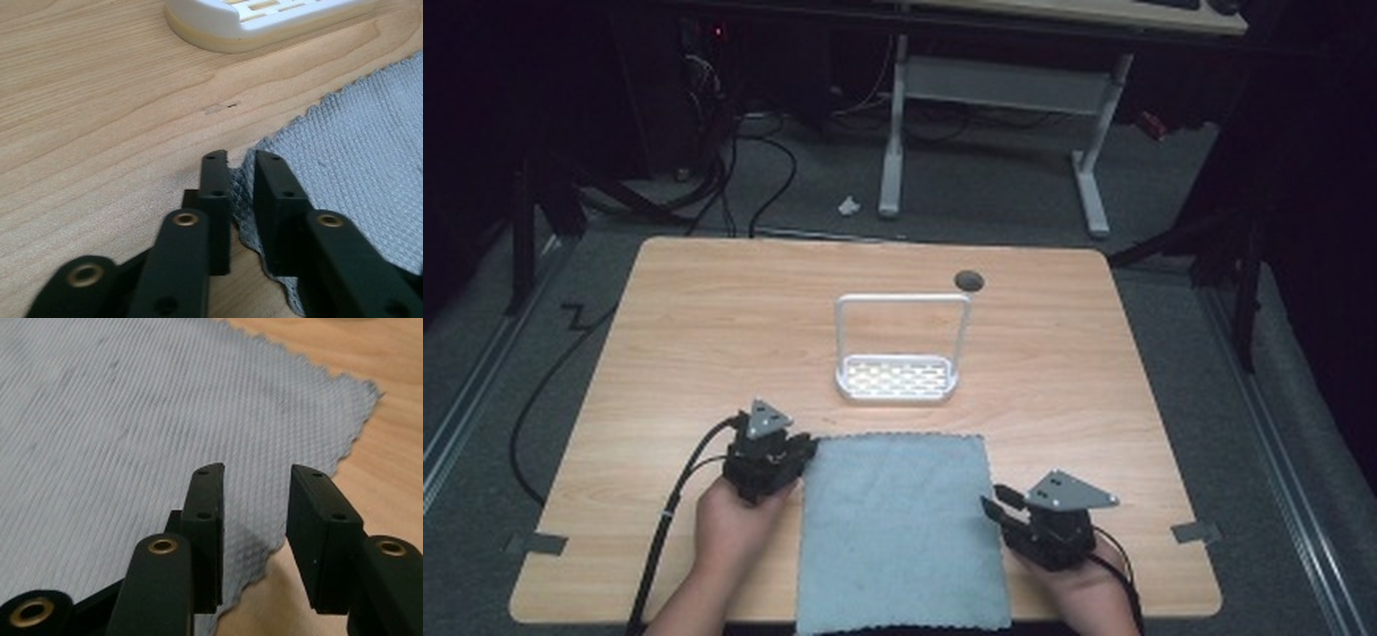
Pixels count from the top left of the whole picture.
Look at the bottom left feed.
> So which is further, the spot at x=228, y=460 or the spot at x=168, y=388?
the spot at x=168, y=388
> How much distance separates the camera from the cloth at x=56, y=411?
0.168 meters
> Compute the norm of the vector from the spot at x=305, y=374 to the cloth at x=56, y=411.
0.126 meters
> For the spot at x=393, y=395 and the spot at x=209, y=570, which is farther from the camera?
the spot at x=393, y=395
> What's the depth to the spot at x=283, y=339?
0.195 meters
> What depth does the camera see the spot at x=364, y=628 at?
0.068 meters
